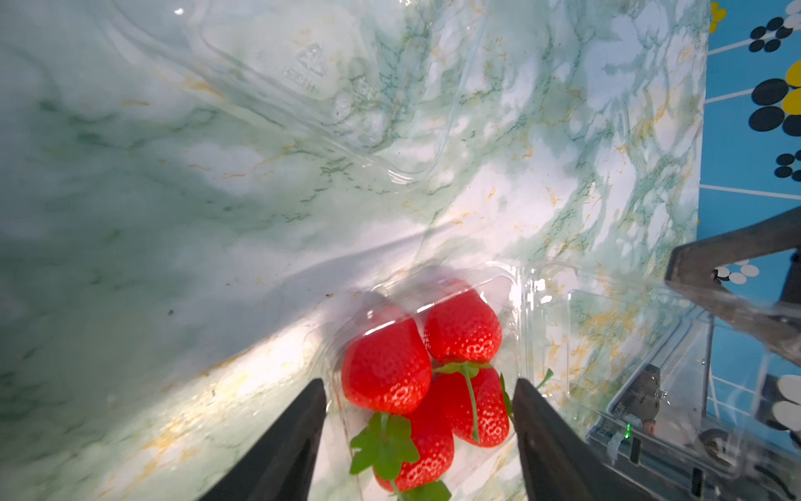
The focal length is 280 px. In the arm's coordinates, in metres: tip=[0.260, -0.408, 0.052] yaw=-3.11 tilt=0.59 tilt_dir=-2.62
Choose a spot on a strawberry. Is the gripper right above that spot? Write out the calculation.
Strawberry: pixel (463, 335)
Spot straight below the gripper: (395, 370)
Gap right in the picture ≈ 0.034 m
Gap up in the picture ≈ 0.004 m
Picture right, in the arm's axes = (cos(yaw), sin(yaw)) = (cos(-3.11), sin(-3.11)) = (-1.000, -0.032)
Picture up, in the arm's axes = (-sin(yaw), cos(yaw)) = (0.032, -1.000)
Move = gap right × picture right + gap up × picture up = 0.034 × (-1.000, -0.032) + 0.004 × (0.032, -1.000) = (-0.034, -0.005) m
Target = tip + move = (0.260, -0.408) + (-0.034, -0.005) = (0.226, -0.413) m
Length of the move = √((-0.034)² + (-0.005)²) = 0.034 m
Lined up (within 0.02 m)? 0.034 ≥ 0.02, so no
